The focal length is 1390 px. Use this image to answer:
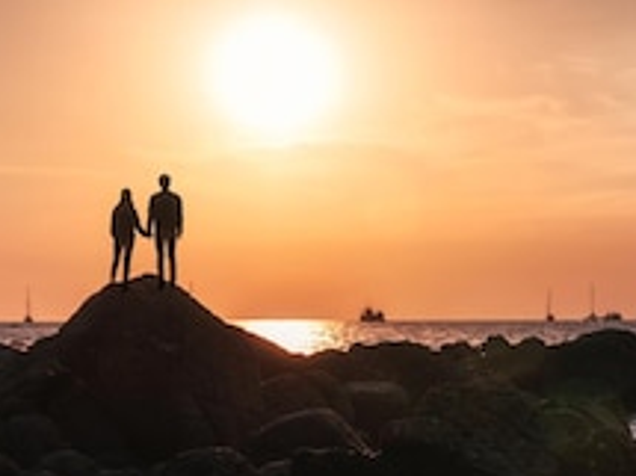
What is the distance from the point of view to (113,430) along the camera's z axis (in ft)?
96.0

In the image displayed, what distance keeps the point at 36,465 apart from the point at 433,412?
9.23 metres

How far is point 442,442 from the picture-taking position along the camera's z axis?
788 inches

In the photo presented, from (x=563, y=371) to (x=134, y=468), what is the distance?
33.8 m

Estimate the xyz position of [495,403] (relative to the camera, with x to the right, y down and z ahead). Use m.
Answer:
(2.68, 2.51, 20.89)

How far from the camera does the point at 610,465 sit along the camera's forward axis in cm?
2005

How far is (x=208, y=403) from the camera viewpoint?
29.4 m

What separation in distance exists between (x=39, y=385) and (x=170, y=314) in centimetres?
370

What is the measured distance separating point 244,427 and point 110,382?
9.52ft

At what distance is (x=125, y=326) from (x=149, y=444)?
96.7 inches

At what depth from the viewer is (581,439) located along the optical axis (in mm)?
20511

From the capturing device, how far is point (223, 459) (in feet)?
67.1

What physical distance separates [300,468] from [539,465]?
3.84m

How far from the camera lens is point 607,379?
60171 millimetres

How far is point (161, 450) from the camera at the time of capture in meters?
28.9

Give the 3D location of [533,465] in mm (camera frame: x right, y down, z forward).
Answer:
(3119, 3308, 19950)

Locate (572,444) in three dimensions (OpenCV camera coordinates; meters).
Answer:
(3.78, 3.10, 20.47)

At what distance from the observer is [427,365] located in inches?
1980
